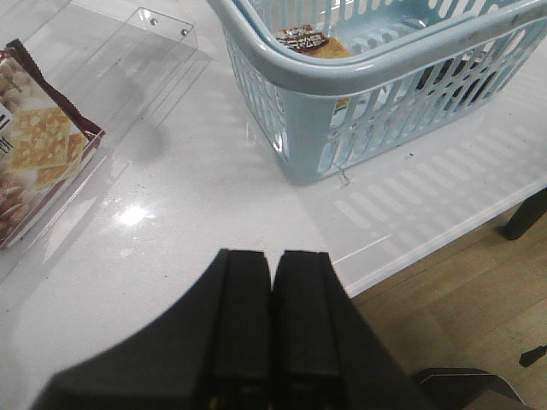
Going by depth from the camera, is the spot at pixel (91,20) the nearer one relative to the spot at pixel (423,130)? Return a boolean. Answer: False
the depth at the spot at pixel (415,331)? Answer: It's about 1019 mm away.
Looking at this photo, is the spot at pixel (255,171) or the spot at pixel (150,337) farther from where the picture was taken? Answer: The spot at pixel (255,171) is further away.
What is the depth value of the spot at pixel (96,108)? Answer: The spot at pixel (96,108) sits about 473 mm away.
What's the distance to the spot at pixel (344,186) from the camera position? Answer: Its depth is about 419 mm.
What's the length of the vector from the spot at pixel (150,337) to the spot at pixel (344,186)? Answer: I'd say 358 mm.
